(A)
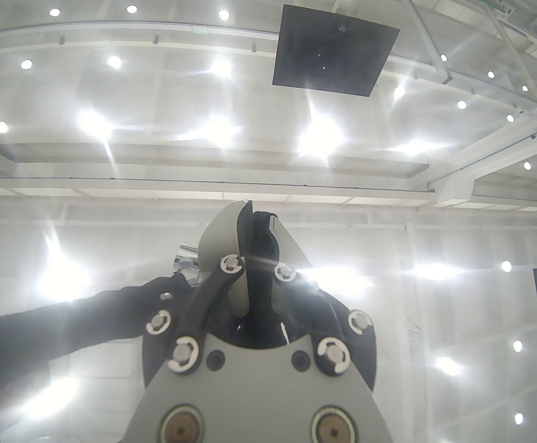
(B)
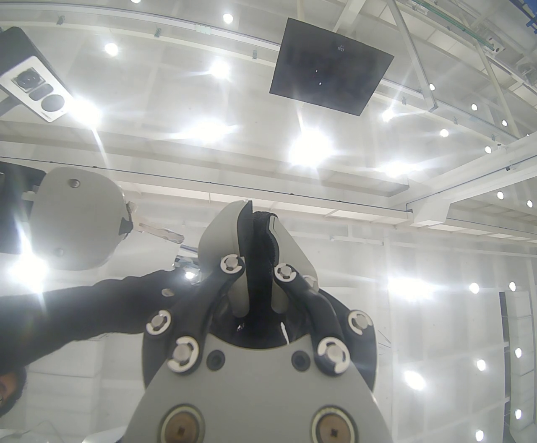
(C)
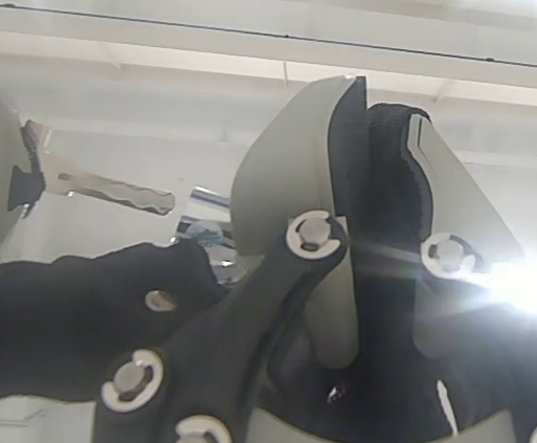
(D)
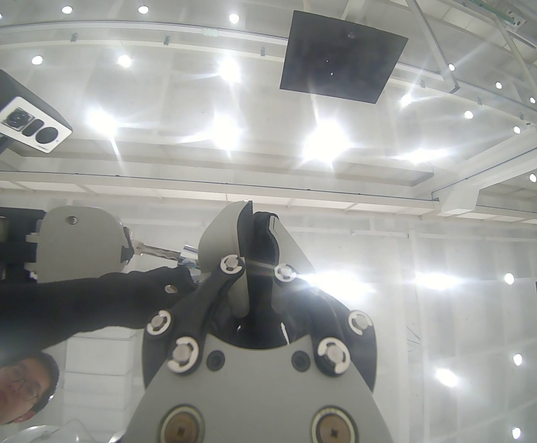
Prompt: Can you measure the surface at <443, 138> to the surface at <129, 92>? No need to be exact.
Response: approx. 7.3 metres

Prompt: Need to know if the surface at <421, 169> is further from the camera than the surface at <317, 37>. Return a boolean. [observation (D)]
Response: true

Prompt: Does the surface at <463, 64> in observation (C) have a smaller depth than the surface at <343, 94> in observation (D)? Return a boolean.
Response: false

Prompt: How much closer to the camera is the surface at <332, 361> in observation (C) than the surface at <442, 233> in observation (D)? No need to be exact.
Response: 4.7 metres

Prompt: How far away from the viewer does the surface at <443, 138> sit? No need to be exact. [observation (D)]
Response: approx. 4.7 metres

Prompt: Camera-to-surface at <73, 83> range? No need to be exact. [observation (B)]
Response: approx. 3.8 metres

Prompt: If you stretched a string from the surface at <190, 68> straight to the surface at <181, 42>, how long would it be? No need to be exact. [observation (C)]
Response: approx. 0.3 metres

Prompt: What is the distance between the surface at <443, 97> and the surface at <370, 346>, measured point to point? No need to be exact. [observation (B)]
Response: approx. 6.8 metres

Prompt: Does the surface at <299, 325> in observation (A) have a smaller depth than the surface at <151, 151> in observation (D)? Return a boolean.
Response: true

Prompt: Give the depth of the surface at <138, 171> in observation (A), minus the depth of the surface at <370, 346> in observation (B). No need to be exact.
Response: 4.8 metres

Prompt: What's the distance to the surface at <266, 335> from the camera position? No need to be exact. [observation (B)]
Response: approx. 0.1 metres

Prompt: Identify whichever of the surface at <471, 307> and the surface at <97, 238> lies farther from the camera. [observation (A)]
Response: the surface at <97, 238>

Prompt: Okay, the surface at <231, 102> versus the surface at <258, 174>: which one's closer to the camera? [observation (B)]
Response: the surface at <231, 102>

